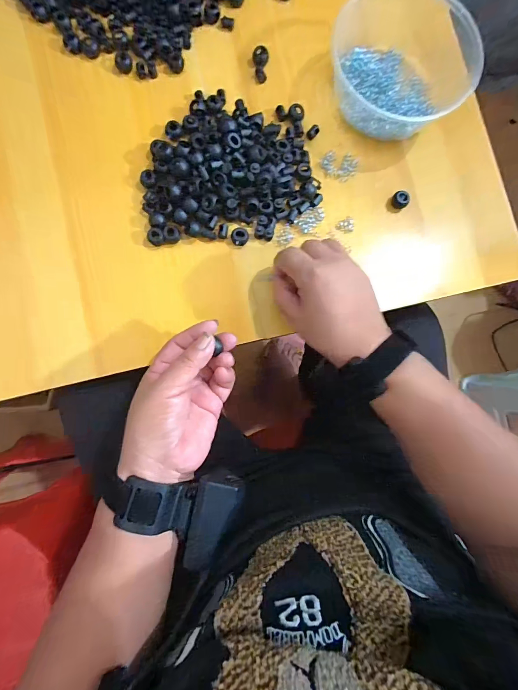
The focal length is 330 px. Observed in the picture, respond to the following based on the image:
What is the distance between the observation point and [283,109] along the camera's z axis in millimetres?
350

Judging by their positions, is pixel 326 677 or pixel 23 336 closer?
pixel 326 677

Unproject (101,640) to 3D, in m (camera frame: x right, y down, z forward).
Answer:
(-0.108, 0.203, 0.225)

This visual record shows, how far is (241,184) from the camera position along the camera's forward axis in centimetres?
32.0

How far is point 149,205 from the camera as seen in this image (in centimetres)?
32.3

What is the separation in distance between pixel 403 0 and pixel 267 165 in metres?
0.25

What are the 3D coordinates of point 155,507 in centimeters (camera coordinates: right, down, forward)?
(-7.5, 11.8, 23.8)

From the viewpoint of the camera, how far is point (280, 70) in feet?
1.18

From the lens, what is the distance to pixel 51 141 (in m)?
0.33

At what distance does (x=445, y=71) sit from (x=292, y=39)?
180mm

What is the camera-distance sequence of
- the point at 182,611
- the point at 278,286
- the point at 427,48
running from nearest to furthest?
1. the point at 182,611
2. the point at 278,286
3. the point at 427,48

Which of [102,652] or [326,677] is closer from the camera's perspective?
[326,677]

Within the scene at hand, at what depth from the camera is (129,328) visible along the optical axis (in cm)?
32.5

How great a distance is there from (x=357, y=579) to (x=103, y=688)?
0.18 m

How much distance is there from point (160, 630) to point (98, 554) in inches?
2.78

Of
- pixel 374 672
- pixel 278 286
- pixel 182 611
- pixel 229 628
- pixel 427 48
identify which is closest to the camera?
pixel 374 672

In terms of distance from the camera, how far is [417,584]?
226mm

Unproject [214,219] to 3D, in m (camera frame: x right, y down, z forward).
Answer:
(-0.045, -0.127, 0.332)

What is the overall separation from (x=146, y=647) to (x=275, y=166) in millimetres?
418

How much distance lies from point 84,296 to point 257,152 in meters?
0.22

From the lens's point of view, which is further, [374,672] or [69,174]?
[69,174]

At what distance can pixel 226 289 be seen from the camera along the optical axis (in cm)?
33.5

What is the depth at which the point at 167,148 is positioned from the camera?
319 mm
